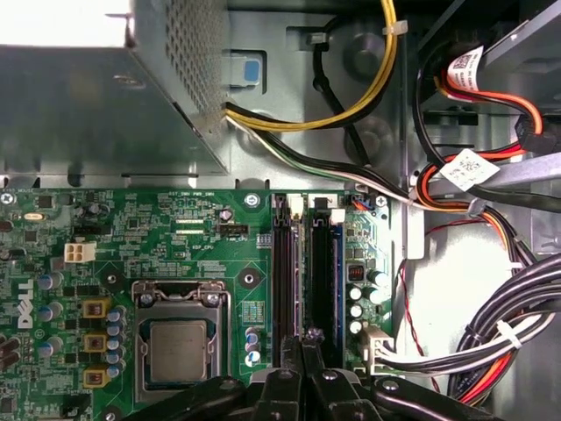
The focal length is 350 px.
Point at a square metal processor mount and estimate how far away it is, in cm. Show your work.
Pixel: (179, 346)
Edges: (177, 320), (177, 383)
Apparent span = 383 − 320 = 63 px
Actual span ≈ 3.4 cm
Distance from the camera = focal length × actual span ÷ apparent span = 350 × 3.4 ÷ 63 = 18.9 cm
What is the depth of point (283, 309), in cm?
19.0
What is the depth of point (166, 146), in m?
0.122
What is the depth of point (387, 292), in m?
0.192
